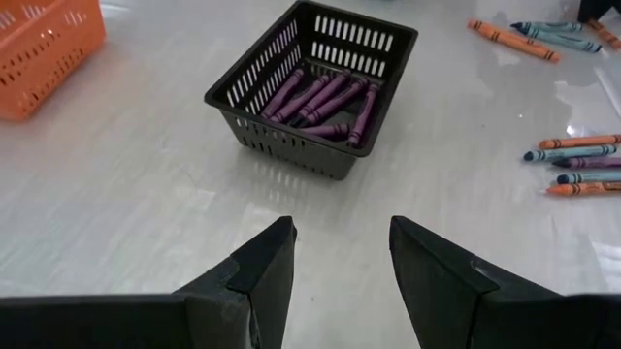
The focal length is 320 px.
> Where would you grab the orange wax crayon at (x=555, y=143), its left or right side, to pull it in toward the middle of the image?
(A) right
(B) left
B
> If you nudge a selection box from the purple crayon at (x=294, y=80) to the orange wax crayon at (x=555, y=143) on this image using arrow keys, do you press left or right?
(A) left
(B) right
B
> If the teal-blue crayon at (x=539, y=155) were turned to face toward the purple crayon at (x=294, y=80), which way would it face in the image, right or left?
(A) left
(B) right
A
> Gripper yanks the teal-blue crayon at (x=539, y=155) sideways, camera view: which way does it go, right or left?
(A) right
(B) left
B
